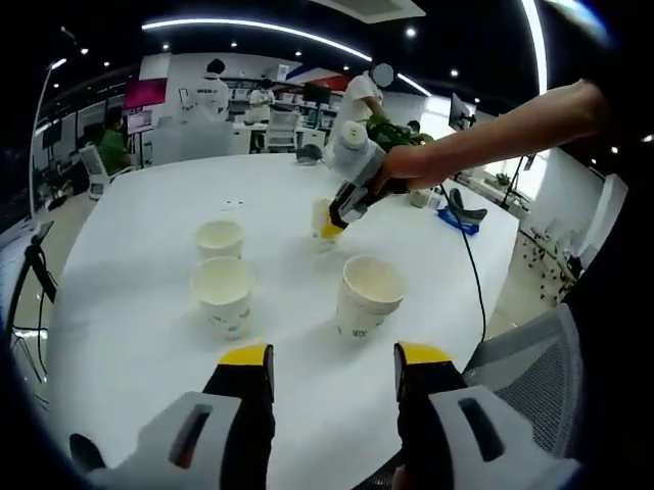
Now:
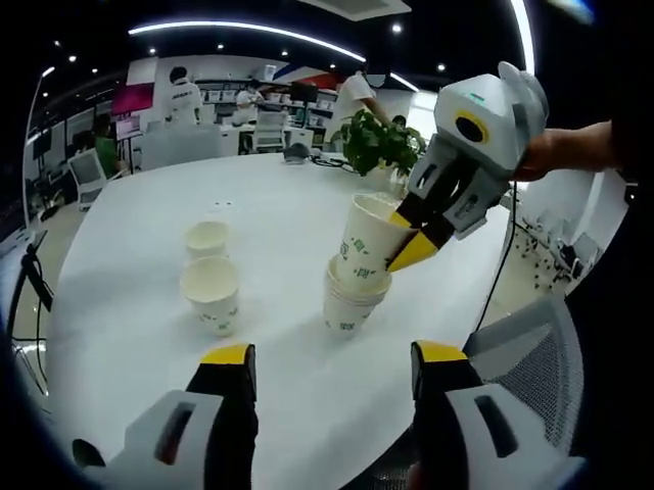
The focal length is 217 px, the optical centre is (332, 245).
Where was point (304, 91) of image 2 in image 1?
[316, 92]
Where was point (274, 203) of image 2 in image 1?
[286, 204]
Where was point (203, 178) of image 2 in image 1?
[215, 175]
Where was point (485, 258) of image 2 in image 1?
[494, 268]
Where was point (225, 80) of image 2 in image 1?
[238, 78]
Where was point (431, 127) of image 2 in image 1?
[445, 132]
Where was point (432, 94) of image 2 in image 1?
[446, 99]
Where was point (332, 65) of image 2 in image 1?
[345, 67]
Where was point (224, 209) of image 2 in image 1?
[236, 208]
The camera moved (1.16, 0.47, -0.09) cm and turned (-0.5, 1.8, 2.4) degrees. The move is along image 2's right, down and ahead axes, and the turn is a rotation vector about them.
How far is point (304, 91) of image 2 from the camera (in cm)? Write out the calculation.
Same point in image 1: (316, 92)
Lens distortion: too large to triangulate
Depth by eye ≈ 335.8 cm
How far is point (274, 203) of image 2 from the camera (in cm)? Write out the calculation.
Same point in image 1: (286, 204)
Lens distortion: small
Corrected for the turn = (286, 204) rotated by (0.5, -1.8, -2.4) degrees = (277, 204)
Disparity in x = 277 − 274 = 3 px, too small to triangulate
Depth by eye ≈ 57.9 cm
